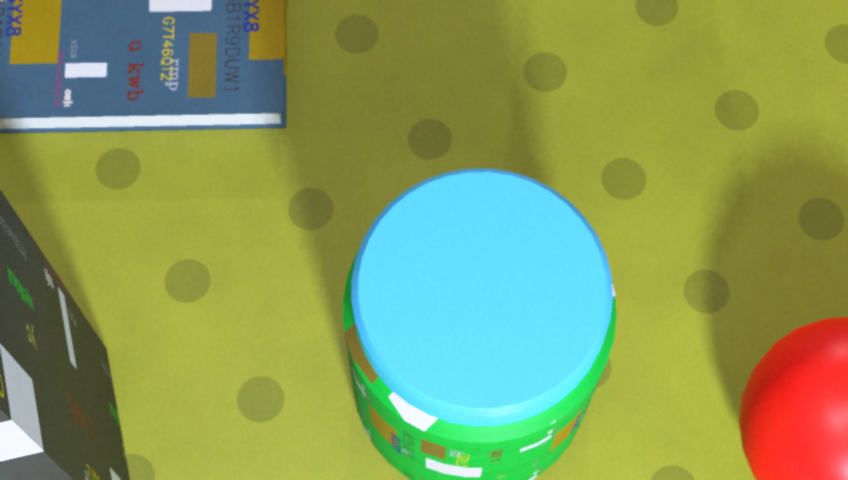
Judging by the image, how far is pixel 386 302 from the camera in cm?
44.7

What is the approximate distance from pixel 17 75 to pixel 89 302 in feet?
0.291

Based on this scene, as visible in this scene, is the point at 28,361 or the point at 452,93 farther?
the point at 452,93

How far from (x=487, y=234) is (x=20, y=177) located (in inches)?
8.15

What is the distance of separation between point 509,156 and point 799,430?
15.5cm

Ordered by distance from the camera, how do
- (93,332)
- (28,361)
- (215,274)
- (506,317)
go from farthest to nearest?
(215,274)
(93,332)
(506,317)
(28,361)

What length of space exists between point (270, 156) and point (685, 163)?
0.153 m

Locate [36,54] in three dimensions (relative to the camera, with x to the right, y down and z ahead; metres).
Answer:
(-0.142, -0.068, 0.578)

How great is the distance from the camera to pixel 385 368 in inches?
17.38

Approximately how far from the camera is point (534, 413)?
447 mm

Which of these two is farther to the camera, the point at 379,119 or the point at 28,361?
the point at 379,119

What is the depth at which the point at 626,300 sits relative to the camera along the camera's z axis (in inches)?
22.09

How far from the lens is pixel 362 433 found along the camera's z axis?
0.544 m

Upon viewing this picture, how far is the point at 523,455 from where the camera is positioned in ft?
1.582

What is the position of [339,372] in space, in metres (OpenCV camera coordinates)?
(-0.030, 0.046, 0.552)

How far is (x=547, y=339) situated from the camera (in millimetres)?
444

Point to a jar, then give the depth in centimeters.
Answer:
[477, 326], 44.5 centimeters

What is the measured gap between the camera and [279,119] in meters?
0.580
